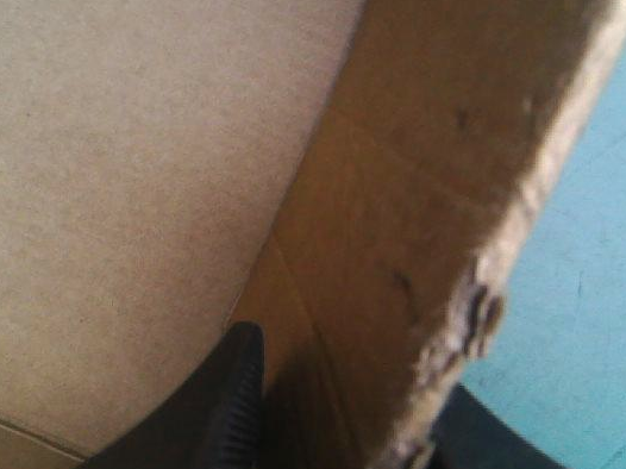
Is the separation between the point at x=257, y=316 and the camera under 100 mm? No.
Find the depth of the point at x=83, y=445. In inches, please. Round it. 7 in.
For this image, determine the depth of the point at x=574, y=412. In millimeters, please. The camera is 184 mm from the point at x=574, y=412.
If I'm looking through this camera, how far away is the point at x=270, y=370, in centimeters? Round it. It's 13 cm away.
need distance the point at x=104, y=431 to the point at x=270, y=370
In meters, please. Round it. It's about 0.09 m.
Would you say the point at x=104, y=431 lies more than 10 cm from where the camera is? Yes.
